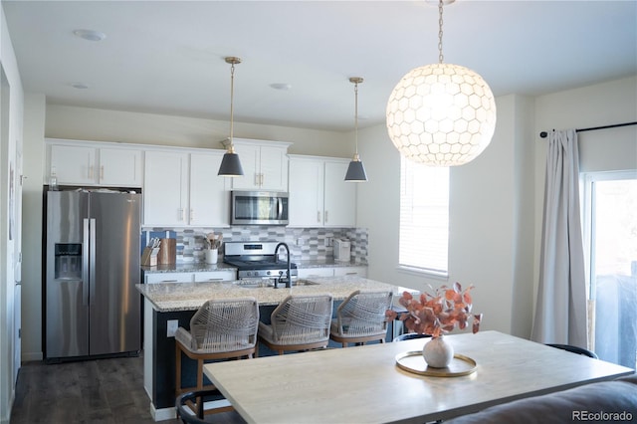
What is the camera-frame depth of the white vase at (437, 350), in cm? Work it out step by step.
Edges: (437, 336), (437, 369)
Actual size across the view ≈ 15.1 cm
Size in pixels = 369 − 336 = 33 px
Focal length ≈ 520 px
Depth = focal length × actual size / size in pixels = 520 × 15.1 / 33 = 237.9 cm
